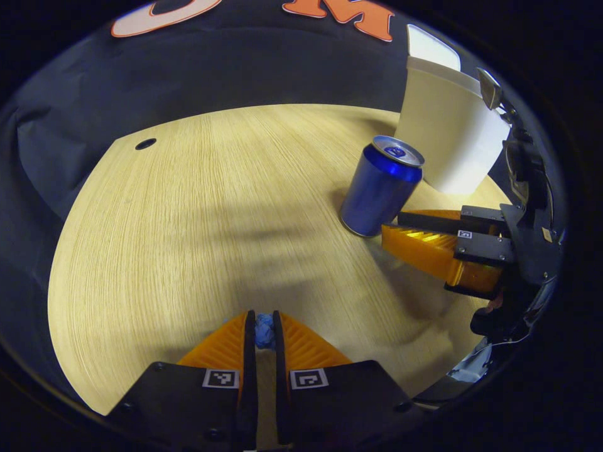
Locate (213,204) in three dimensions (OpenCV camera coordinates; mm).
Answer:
(-111, -32, 238)

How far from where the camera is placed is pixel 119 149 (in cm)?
32.6

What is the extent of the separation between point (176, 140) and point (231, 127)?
130 mm

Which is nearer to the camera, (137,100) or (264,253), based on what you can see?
(264,253)

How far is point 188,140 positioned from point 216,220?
265mm

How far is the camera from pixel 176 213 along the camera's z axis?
0.729 ft

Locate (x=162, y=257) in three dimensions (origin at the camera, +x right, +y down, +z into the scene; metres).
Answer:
(-0.153, 0.041, 0.184)

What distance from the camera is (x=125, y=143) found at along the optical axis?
34.5 cm

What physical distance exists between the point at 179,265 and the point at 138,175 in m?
0.24

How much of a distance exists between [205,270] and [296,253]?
0.10 m

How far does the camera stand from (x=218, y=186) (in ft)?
0.85

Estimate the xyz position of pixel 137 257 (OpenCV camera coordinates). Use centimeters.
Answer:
(-19.0, 4.2, 17.7)

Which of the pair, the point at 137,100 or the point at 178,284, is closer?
the point at 178,284

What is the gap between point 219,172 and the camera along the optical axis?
0.28 metres

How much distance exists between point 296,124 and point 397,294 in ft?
1.41

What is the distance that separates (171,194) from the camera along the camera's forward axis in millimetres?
241

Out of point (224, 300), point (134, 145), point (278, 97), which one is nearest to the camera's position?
point (224, 300)

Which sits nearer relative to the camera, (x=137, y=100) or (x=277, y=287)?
(x=277, y=287)

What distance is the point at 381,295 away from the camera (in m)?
0.19

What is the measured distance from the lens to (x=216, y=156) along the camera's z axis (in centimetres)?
30.5

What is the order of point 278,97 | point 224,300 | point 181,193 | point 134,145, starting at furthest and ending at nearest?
point 278,97, point 134,145, point 181,193, point 224,300

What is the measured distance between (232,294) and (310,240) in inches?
4.23

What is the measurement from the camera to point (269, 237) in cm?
22.0
